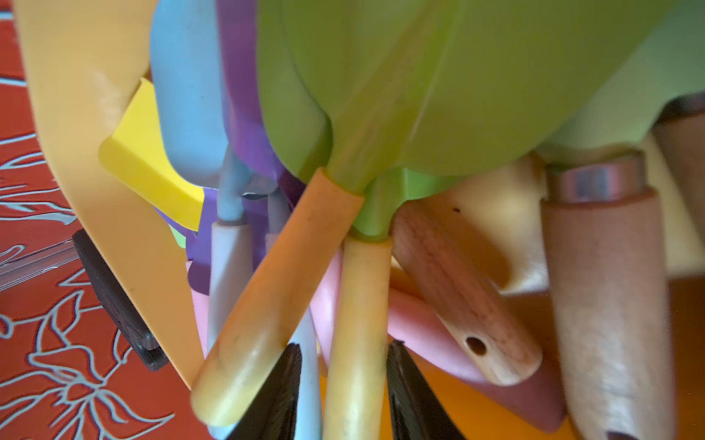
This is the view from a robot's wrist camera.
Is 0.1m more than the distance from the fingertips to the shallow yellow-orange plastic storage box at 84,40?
no

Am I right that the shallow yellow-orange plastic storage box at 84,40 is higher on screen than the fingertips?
yes

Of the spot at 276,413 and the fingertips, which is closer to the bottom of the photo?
the spot at 276,413

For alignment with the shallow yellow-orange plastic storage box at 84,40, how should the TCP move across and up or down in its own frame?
left: 0.120m, then up: 0.104m

